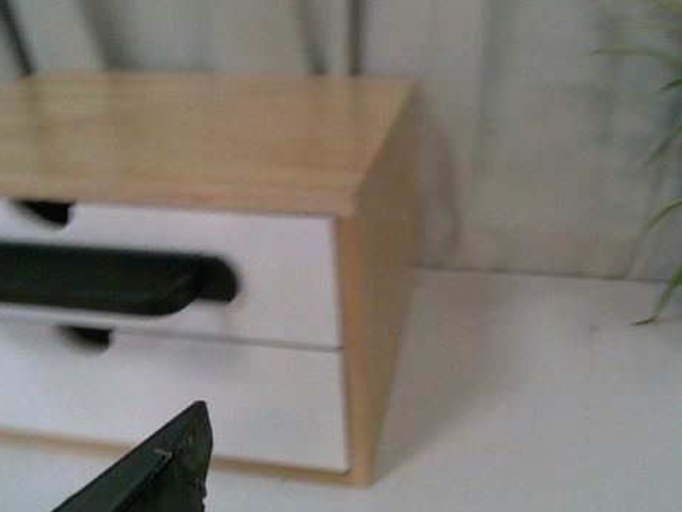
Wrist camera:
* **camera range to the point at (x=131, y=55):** 57 cm
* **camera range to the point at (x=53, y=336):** 37 cm
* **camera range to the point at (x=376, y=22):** 50 cm
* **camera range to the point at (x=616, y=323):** 52 cm
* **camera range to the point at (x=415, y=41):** 50 cm
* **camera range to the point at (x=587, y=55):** 48 cm
